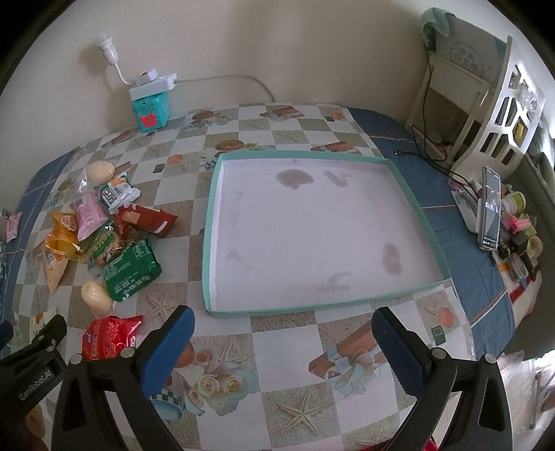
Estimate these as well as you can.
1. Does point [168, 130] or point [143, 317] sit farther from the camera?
point [168, 130]
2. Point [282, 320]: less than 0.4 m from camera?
yes
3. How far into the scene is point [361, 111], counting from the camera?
~0.493 m
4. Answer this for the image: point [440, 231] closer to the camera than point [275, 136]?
yes
